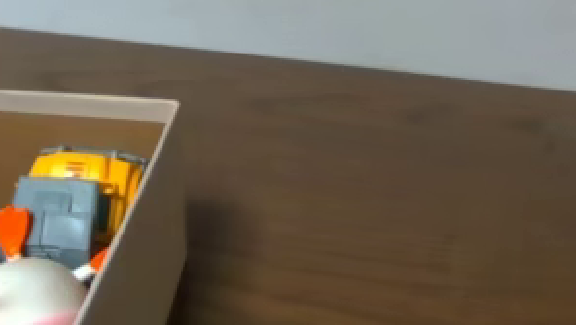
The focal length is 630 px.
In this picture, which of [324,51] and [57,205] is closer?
[57,205]

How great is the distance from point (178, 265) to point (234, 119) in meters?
0.193

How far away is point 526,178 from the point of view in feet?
1.508

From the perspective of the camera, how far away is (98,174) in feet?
0.971

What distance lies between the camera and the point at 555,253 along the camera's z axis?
38.9 cm

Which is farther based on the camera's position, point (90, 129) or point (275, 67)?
point (275, 67)

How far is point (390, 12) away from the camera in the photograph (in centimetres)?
56.5

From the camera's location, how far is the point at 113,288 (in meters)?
0.219

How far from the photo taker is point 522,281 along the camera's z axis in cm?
36.7

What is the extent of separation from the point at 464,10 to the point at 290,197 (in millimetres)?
253

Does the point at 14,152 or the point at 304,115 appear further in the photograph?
the point at 304,115

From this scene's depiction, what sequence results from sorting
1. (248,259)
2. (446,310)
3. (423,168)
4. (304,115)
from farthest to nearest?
(304,115) → (423,168) → (248,259) → (446,310)

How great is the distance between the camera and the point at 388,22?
0.569m

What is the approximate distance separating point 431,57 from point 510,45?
0.070 meters

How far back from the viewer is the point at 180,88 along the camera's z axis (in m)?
0.553

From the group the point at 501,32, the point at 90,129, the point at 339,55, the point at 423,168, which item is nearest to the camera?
the point at 90,129

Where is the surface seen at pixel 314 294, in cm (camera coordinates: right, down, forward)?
(1.4, 7.2, 34.9)

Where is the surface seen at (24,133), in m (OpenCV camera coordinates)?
(-0.137, -0.015, 0.325)

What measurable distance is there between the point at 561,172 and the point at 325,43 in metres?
0.239

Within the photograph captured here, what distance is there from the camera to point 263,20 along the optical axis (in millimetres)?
592

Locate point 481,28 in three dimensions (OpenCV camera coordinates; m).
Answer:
(0.171, -0.119, 0.560)

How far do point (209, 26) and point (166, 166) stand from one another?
13.26 inches

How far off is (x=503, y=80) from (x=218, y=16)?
0.272m
